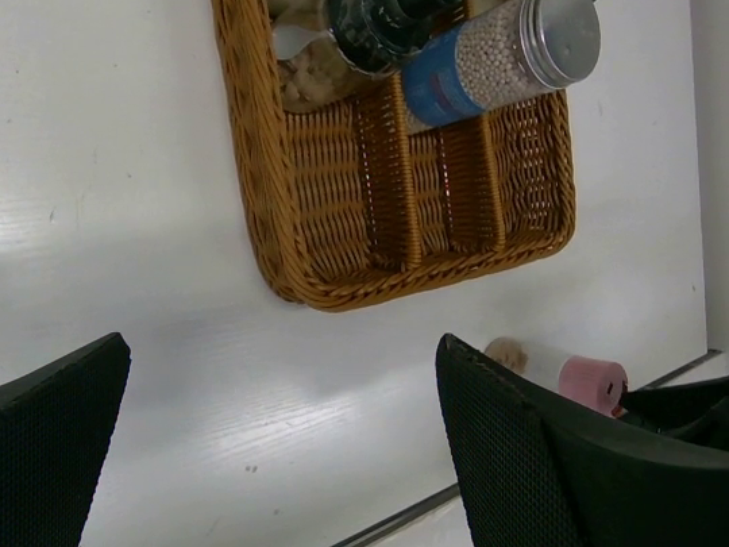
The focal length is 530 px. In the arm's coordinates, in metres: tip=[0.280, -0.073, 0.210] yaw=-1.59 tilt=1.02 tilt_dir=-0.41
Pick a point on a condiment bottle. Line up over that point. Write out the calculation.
Condiment bottle: pixel (370, 20)
Where the gripper would land: (119, 316)
Offset right in the picture ≈ 0.097 m
Offset up in the picture ≈ 0.154 m
Picture right, in the arm's axes = (cos(yaw), sin(yaw)) = (cos(-1.59), sin(-1.59)) = (-0.019, -1.000)
Picture up, in the arm's axes = (-sin(yaw), cos(yaw)) = (1.000, -0.019)
Move = offset right × picture right + offset up × picture up = 0.097 × (-0.019, -1.000) + 0.154 × (1.000, -0.019) = (0.152, -0.100) m
Target = tip + move = (0.280, -0.073) + (0.152, -0.100) = (0.432, -0.173) m
Length of the move = √(0.152² + (-0.100)²) = 0.182 m
Lined up already (within 0.02 m)? 0.182 ≥ 0.02, so no
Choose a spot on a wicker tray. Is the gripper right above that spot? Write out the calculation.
Wicker tray: pixel (367, 215)
Where the gripper would land: (119, 316)
Offset right in the picture ≈ 0.182 m
Offset up in the picture ≈ 0.075 m
Picture right, in the arm's axes = (cos(yaw), sin(yaw)) = (cos(-1.59), sin(-1.59)) = (-0.019, -1.000)
Picture up, in the arm's axes = (-sin(yaw), cos(yaw)) = (1.000, -0.019)
Move = offset right × picture right + offset up × picture up = 0.182 × (-0.019, -1.000) + 0.075 × (1.000, -0.019) = (0.072, -0.183) m
Target = tip + move = (0.280, -0.073) + (0.072, -0.183) = (0.352, -0.256) m
Length of the move = √(0.072² + (-0.183)²) = 0.197 m
Lined up (within 0.02 m)? 0.197 ≥ 0.02, so no
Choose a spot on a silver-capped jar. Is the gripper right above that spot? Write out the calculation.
Silver-capped jar: pixel (529, 47)
Where the gripper would land: (119, 316)
Offset right in the picture ≈ 0.179 m
Offset up in the picture ≈ 0.147 m
Picture right, in the arm's axes = (cos(yaw), sin(yaw)) = (cos(-1.59), sin(-1.59)) = (-0.019, -1.000)
Picture up, in the arm's axes = (-sin(yaw), cos(yaw)) = (1.000, -0.019)
Move = offset right × picture right + offset up × picture up = 0.179 × (-0.019, -1.000) + 0.147 × (1.000, -0.019) = (0.144, -0.182) m
Target = tip + move = (0.280, -0.073) + (0.144, -0.182) = (0.424, -0.255) m
Length of the move = √(0.144² + (-0.182)²) = 0.232 m
Lined up (within 0.02 m)? 0.232 ≥ 0.02, so no
